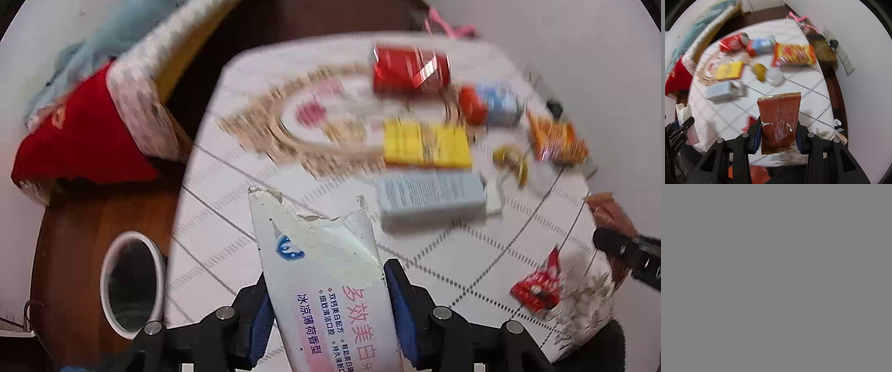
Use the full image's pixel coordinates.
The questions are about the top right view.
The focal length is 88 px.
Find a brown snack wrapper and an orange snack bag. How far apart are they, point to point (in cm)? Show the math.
Brown snack wrapper: at (779, 123), depth ~ 9.4 cm
Orange snack bag: at (794, 55), depth ~ 19.3 cm
Gap across the image ~ 13.4 cm
Depth gap = 19.3 - 9.4 = 9.9 cm
Distance = sqrt(gap across the image**2 + depth gap**2) = sqrt(13.4**2 + 9.9**2) = 16.7 cm
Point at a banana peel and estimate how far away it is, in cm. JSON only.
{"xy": [760, 71], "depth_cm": 20.0}
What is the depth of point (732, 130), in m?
0.19
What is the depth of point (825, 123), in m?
0.16
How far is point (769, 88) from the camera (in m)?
0.20
